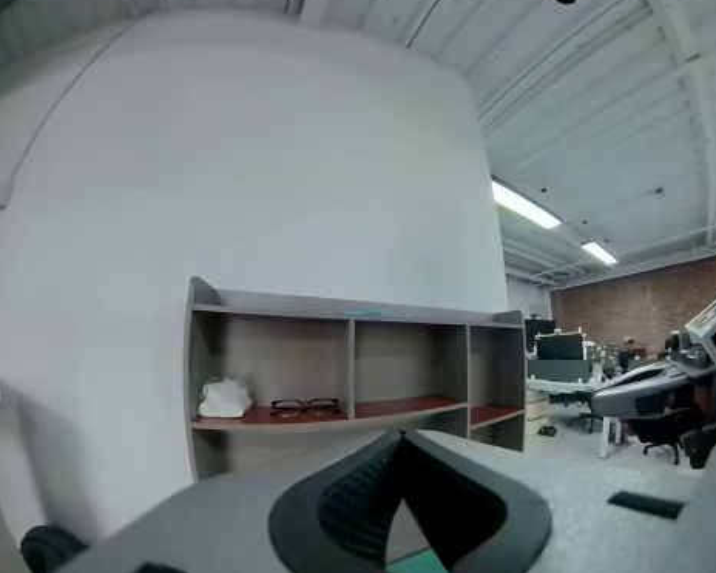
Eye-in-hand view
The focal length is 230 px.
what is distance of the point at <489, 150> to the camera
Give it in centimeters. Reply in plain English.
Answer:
The camera is separated from the point at <489, 150> by 177.2 centimeters.
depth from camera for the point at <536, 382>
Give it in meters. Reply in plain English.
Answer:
Along the camera's viewing axis, the point at <536, 382> is 2.101 meters out.
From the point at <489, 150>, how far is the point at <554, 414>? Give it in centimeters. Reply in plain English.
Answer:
In the real scene, the point at <489, 150> and the point at <554, 414> are separated by 390.3 centimeters, point to point.
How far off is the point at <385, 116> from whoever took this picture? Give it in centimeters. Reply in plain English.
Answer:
In this image, the depth of the point at <385, 116> is roughly 81.7 centimeters.
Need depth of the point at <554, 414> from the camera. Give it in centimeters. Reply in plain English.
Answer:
The point at <554, 414> appears at a camera distance of 254.0 centimeters.
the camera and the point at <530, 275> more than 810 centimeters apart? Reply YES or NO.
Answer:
NO.
